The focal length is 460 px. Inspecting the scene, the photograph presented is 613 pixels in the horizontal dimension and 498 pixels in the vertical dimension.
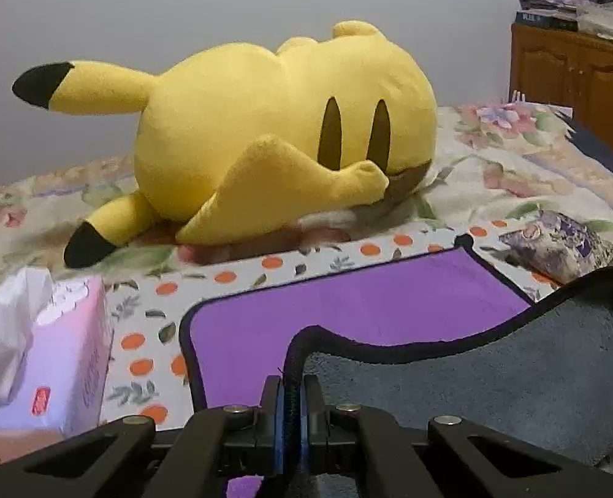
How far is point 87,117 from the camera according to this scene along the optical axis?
4.568 ft

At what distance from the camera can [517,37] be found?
5.431 feet

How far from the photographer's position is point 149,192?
513 mm

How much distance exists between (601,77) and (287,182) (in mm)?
1450

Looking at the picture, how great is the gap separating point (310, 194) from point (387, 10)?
4.510ft

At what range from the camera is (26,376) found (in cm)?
22.9

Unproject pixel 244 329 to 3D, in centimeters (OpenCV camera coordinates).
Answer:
(-5.0, 6.4, 35.8)

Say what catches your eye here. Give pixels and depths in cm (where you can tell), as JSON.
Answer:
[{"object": "pink tissue box", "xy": [46, 364], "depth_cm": 24.1}, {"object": "towel", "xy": [353, 313], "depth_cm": 37.5}, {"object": "yellow plush toy", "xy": [278, 137]}]

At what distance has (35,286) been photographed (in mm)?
282

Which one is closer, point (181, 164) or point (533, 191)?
point (181, 164)

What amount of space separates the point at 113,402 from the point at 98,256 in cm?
26.8

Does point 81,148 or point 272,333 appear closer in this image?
point 272,333

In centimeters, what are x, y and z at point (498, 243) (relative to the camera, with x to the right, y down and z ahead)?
(21.6, -0.9, 48.2)

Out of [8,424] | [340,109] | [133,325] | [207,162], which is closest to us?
[8,424]

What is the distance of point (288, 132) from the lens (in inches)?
19.76

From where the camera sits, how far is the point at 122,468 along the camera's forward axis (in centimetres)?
7.2

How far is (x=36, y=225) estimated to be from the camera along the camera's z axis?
59.9cm

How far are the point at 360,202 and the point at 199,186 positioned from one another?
0.181 meters
